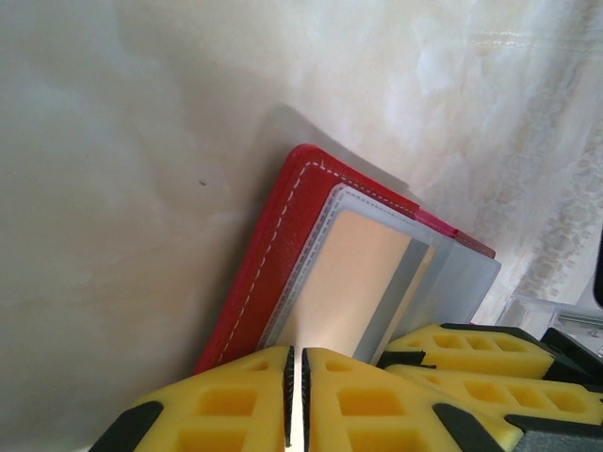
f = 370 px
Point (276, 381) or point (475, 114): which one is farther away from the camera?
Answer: point (475, 114)
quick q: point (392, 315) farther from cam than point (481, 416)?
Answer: Yes
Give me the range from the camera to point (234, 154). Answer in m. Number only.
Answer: 0.071
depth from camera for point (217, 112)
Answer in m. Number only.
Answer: 0.065
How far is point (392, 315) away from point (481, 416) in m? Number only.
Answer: 0.038
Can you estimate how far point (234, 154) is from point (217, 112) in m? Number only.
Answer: 0.009
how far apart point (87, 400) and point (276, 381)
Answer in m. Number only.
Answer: 0.037
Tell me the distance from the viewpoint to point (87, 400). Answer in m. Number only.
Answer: 0.072
